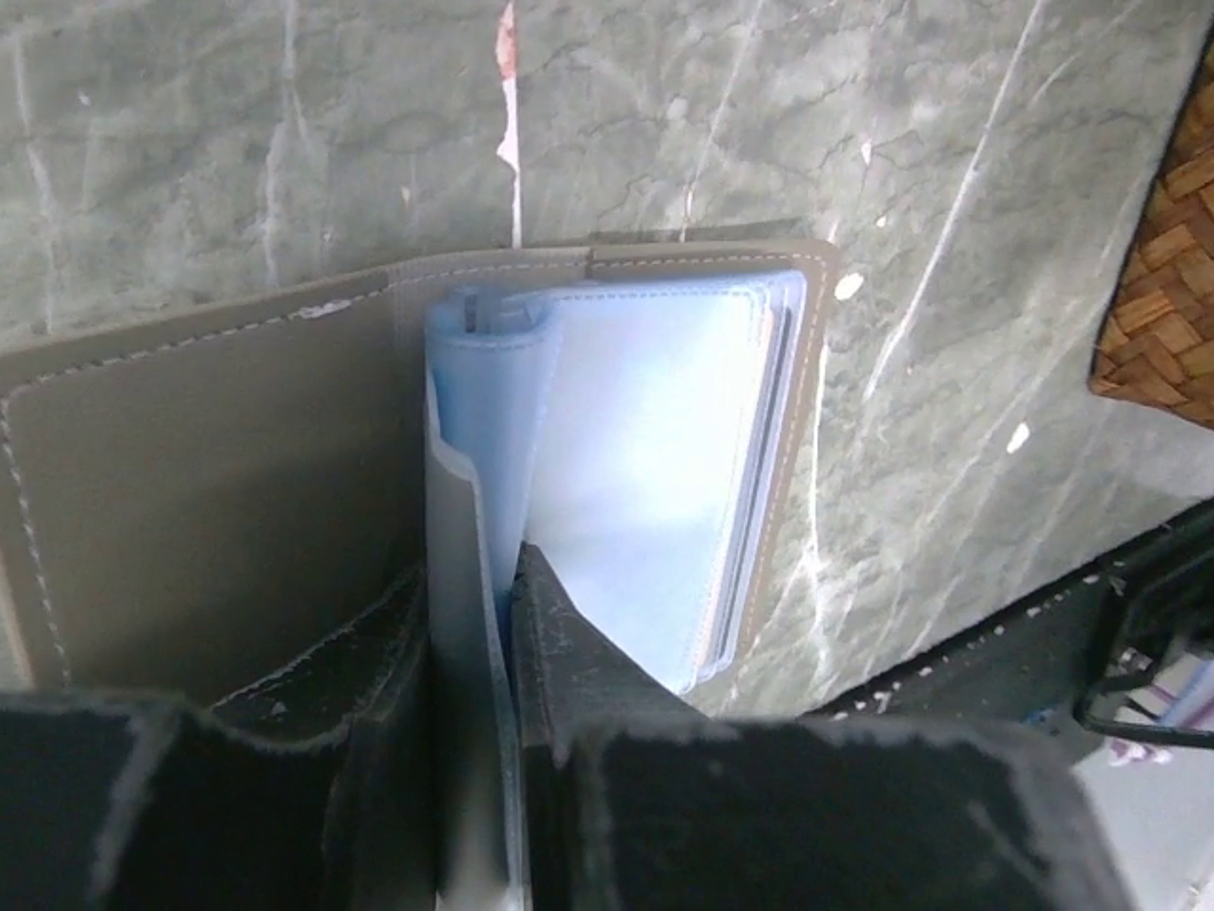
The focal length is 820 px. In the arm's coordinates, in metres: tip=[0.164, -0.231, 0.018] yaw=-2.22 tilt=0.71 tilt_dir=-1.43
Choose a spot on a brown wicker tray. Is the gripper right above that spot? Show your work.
Brown wicker tray: pixel (1211, 342)
Going straight down, the gripper lands at: (463, 536)
Gap right in the picture: about 0.212 m
Gap up in the picture: about 0.018 m
Picture right, in the arm's axes = (cos(yaw), sin(yaw)) = (cos(-2.22), sin(-2.22)) = (-0.605, -0.797)
Picture up, in the arm's axes = (-sin(yaw), cos(yaw)) = (0.797, -0.605)
Move = gap right * picture right + gap up * picture up = 0.212 * (-0.605, -0.797) + 0.018 * (0.797, -0.605) = (-0.114, -0.180) m
New position = tip + move = (0.164, -0.231) + (-0.114, -0.180) = (0.050, -0.411) m
Length of the move = sqrt((-0.114)^2 + (-0.180)^2) = 0.213 m
Lined up (within 0.02 m)? 0.213 >= 0.02, so no
